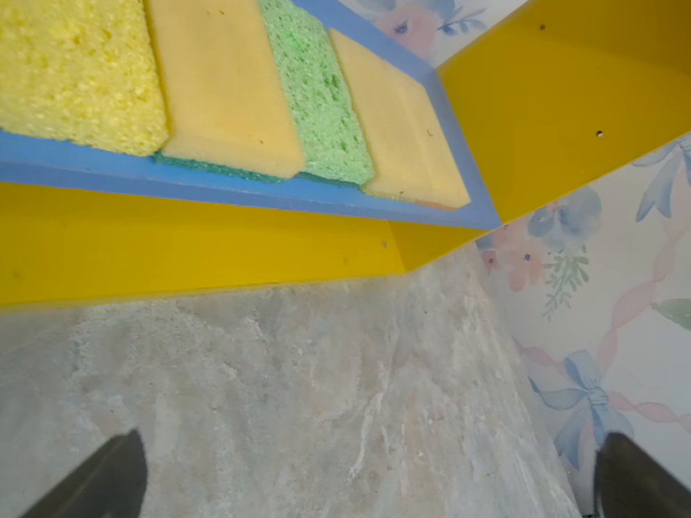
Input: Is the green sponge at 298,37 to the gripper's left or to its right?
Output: left
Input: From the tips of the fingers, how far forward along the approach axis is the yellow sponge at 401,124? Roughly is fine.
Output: 11 inches
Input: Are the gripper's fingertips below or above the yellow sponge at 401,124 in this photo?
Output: below
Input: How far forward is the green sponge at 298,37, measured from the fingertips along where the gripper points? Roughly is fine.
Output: 9 inches
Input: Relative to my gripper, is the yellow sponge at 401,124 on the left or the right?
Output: right
